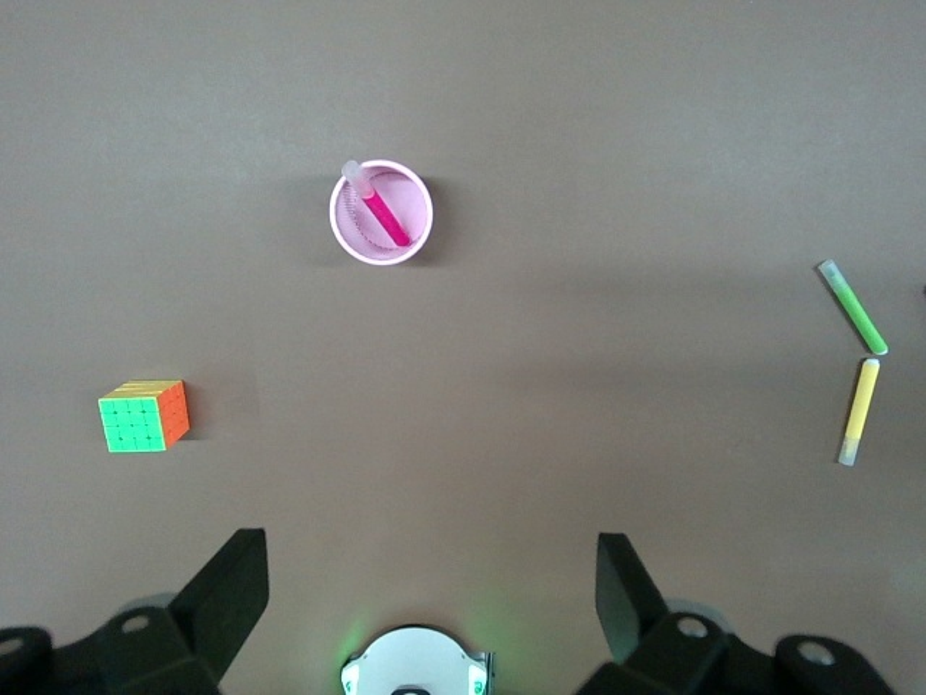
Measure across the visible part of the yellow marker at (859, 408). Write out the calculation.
Real size ≈ 13.2 cm
Edge pixels: (846, 463), (872, 358)
Size in the image = √((872 - 846)² + (463 - 358)²) = 108 px
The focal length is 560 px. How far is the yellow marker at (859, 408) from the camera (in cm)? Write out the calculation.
Depth = focal length × real size / size in the image = 560 × 13.2 / 108 = 68.4 cm
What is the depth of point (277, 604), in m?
0.705
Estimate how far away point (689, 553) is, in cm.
70.6
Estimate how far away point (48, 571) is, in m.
0.680
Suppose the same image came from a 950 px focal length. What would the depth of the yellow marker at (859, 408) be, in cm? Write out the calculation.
Depth = focal length × real size / size in the image = 950 × 13.2 / 108 = 116.1 cm
